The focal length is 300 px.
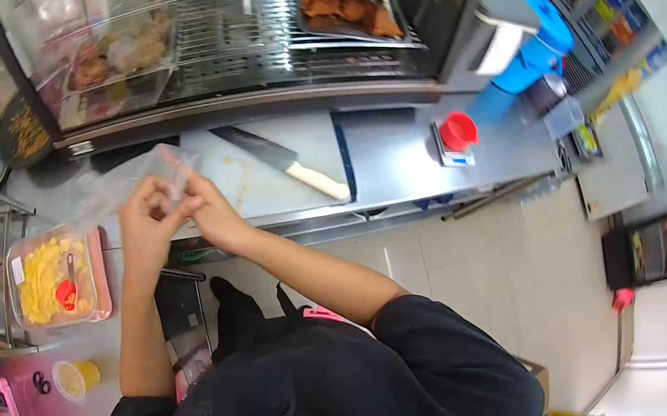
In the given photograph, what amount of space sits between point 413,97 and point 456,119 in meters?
0.126

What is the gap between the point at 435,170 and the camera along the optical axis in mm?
1261

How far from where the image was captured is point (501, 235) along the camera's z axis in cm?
172.5

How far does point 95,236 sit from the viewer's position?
0.485m

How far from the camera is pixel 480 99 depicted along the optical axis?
0.892 meters

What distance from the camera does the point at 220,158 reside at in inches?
23.47

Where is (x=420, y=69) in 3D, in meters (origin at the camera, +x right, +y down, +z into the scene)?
(0.226, -0.342, 0.677)

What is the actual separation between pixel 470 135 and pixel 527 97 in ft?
1.517

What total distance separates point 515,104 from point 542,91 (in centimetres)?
14.0

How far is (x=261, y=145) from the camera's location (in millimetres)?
621

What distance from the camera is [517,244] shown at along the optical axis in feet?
5.529

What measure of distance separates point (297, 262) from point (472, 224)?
1677 millimetres

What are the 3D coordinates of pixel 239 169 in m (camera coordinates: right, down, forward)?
(-0.194, -0.079, 0.597)

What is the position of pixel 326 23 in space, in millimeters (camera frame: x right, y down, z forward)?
(-6, -409, 577)

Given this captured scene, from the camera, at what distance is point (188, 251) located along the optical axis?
99.0 centimetres

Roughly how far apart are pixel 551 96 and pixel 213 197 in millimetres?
1227

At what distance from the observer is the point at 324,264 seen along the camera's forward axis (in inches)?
13.33
